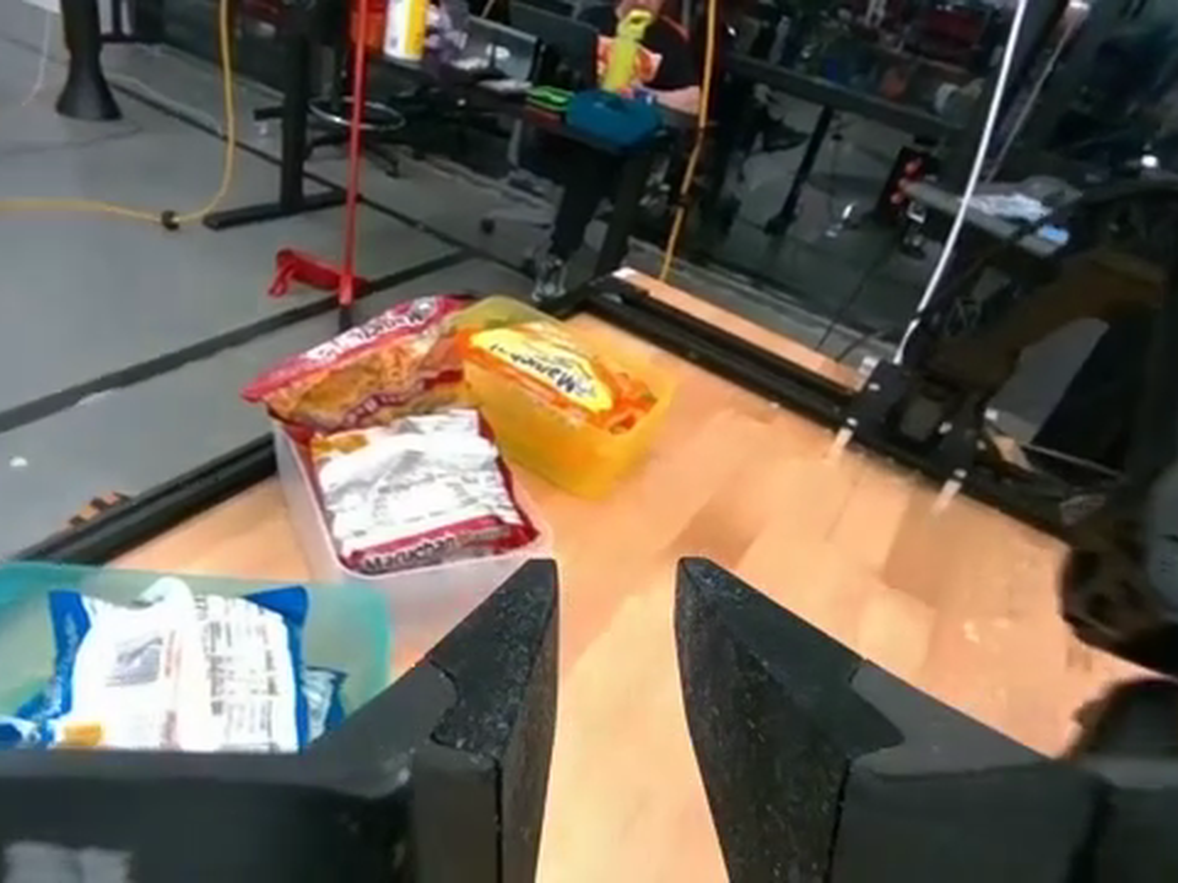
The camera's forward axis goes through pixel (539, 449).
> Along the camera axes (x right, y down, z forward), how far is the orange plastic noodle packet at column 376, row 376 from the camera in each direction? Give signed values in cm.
(-9.6, -4.3, 46.9)
